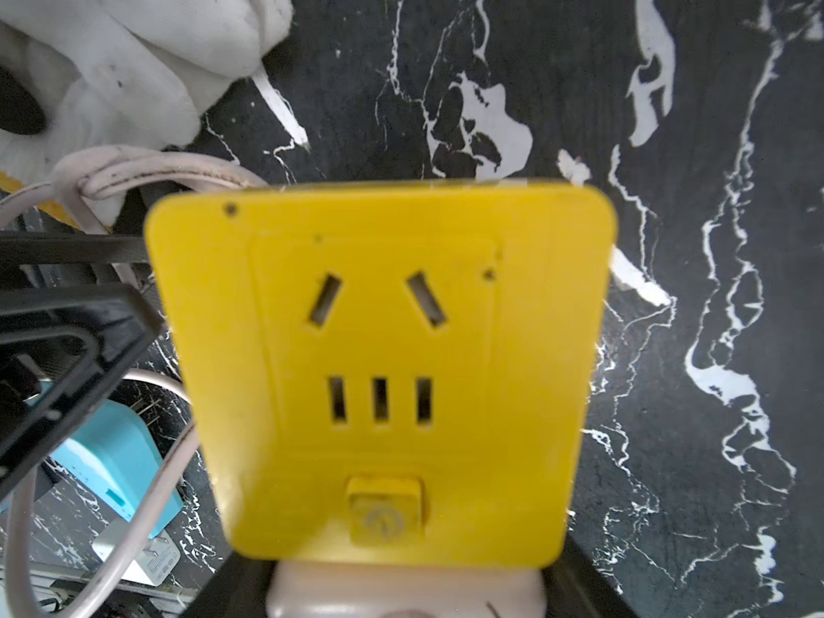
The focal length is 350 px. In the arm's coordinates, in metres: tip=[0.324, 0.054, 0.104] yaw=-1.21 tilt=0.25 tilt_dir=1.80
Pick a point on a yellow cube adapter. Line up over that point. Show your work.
Yellow cube adapter: pixel (385, 318)
Spot straight below the gripper: (459, 340)
Offset right in the image ≈ 0.001 m
Offset up in the image ≈ 0.065 m
Image right, in the arm's axes = (cos(yaw), sin(yaw)) = (cos(-1.21), sin(-1.21)) = (0.353, -0.936)
Image up, in the arm's axes = (-sin(yaw), cos(yaw)) = (0.936, 0.353)
Move = offset right × image right + offset up × image up = 0.001 × (0.353, -0.936) + 0.065 × (0.936, 0.353) = (0.061, 0.022) m
Goal = tip + move = (0.324, 0.054) + (0.061, 0.022) = (0.385, 0.076) m
Distance to move = √(0.061² + 0.022²) = 0.065 m
Lined up before moving (within 0.02 m)? 0.065 ≥ 0.02, so no
